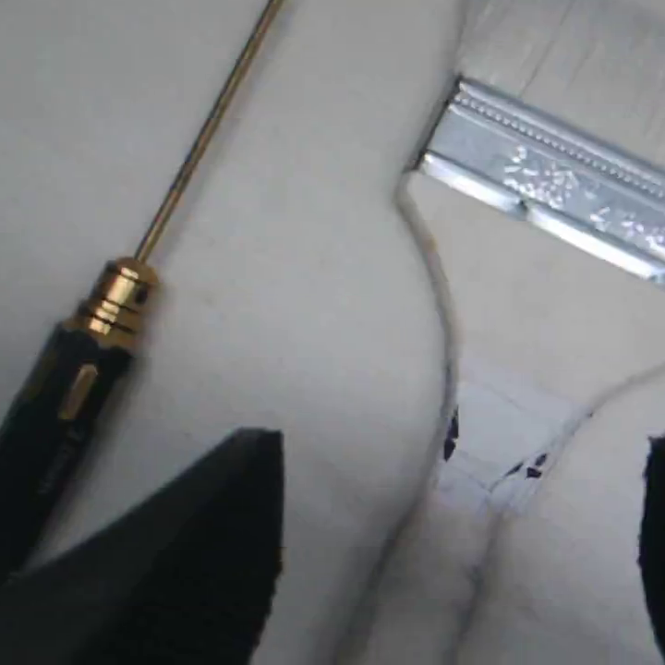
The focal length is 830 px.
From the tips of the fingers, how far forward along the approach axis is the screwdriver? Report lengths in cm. About 4.5 cm
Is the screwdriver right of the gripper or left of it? Left
